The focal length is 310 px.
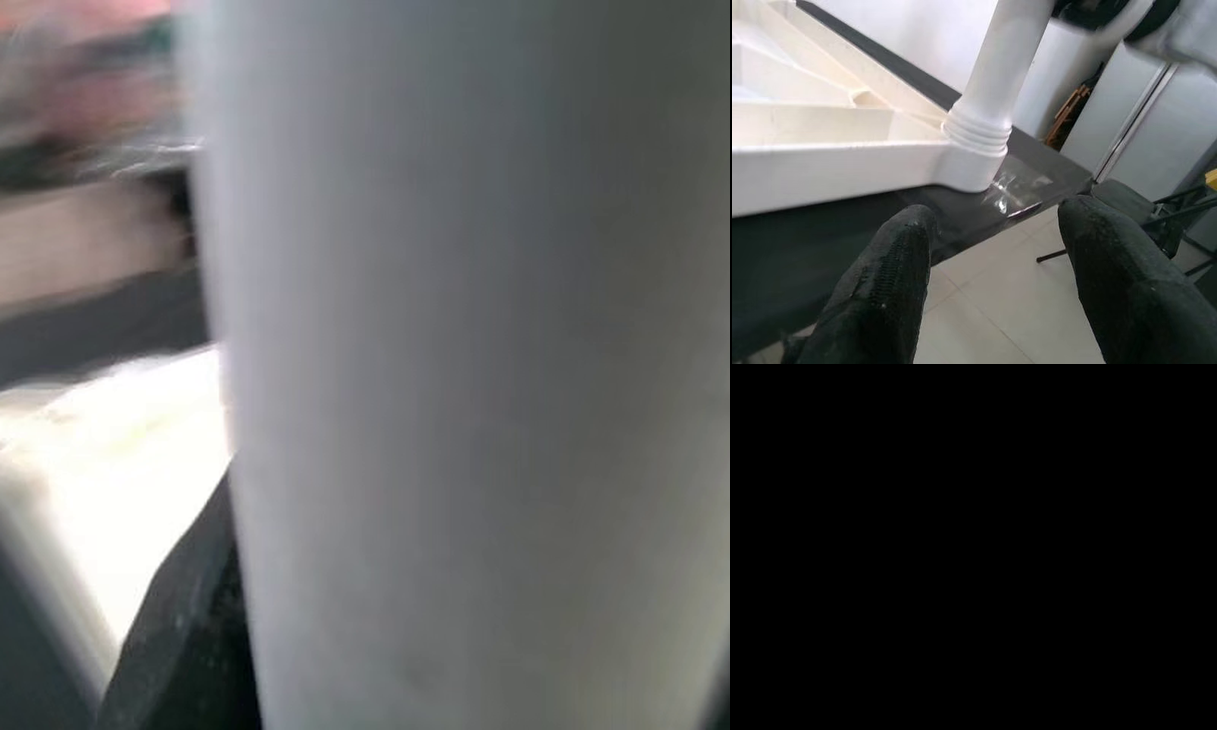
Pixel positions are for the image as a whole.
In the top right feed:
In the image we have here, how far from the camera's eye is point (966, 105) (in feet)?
0.809

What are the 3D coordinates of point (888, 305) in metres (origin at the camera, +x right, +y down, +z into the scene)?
(-0.017, 0.024, 0.061)

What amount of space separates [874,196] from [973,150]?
0.082 meters

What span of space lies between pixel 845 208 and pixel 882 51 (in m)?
0.451

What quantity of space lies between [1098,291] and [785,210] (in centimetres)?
17.2

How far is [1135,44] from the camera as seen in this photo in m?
0.225

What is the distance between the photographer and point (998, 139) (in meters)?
0.253

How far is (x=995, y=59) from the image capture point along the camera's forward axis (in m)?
0.229

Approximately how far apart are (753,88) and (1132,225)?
12.47 inches

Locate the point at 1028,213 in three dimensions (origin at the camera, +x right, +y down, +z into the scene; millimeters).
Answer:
(47, 28, 276)

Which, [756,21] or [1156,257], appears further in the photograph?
[756,21]

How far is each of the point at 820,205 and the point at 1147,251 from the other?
18.2 cm

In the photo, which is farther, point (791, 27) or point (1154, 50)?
point (791, 27)

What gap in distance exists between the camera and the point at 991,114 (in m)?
0.245

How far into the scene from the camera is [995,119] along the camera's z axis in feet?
0.809

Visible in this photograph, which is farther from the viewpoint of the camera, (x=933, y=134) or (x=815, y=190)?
(x=933, y=134)

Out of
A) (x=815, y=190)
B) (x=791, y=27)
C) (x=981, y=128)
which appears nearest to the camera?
(x=815, y=190)

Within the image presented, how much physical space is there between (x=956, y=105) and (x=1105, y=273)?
20.6cm

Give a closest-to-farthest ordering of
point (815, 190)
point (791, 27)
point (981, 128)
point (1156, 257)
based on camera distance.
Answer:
point (1156, 257) < point (815, 190) < point (981, 128) < point (791, 27)

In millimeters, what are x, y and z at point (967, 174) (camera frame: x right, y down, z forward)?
(-6, -6, 257)

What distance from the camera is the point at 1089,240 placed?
0.253 feet

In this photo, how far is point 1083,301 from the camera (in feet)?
0.264

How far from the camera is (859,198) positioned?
21.0 centimetres
